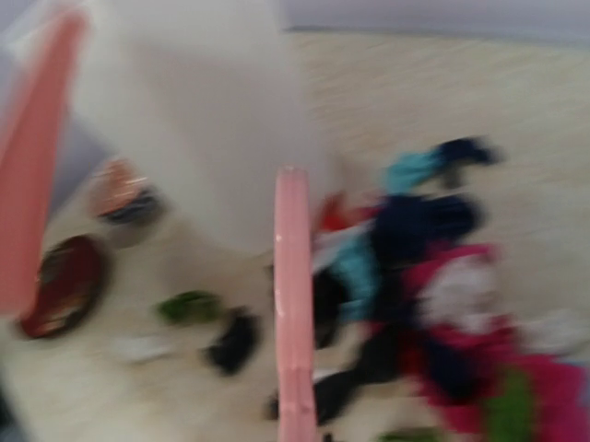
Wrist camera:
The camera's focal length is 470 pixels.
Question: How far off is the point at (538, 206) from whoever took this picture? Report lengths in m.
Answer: It's 0.373 metres away.

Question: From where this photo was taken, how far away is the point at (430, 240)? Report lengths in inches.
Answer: Close to 14.8 inches.

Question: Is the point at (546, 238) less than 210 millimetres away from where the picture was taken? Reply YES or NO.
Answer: NO

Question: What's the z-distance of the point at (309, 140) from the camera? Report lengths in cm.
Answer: The depth is 42.0 centimetres.

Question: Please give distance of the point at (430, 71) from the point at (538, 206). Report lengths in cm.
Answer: 25.5 centimetres

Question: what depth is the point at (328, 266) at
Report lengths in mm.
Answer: Depth: 380 millimetres.

